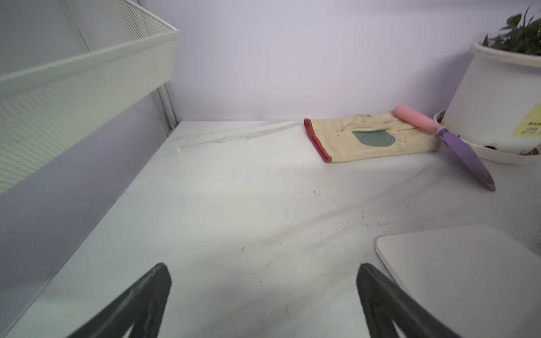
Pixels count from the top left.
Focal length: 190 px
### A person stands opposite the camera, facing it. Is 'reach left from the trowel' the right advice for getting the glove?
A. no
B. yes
A

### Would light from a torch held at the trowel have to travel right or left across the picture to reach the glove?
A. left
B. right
A

